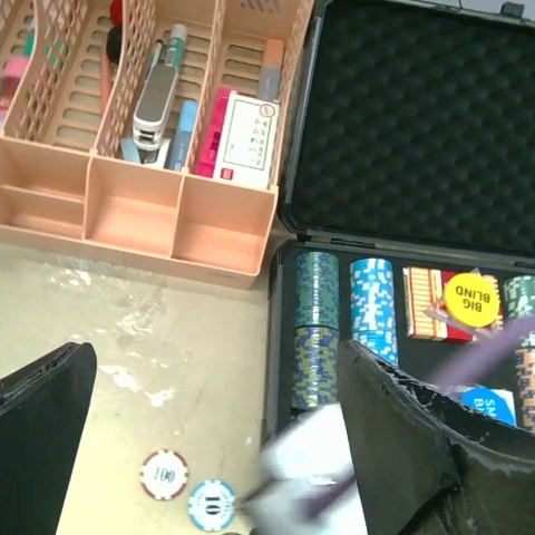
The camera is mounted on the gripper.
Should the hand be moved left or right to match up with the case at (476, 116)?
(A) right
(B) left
(A) right
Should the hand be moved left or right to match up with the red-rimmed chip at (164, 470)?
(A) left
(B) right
(A) left
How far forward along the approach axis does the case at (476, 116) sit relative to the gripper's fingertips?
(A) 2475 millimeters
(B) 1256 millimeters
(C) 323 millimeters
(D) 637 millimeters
(C) 323 millimeters
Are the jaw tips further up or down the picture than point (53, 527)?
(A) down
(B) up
(B) up
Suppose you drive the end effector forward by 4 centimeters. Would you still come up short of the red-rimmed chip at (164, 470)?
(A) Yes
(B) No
(A) Yes
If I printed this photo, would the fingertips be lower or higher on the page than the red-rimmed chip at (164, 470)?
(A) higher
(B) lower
(A) higher
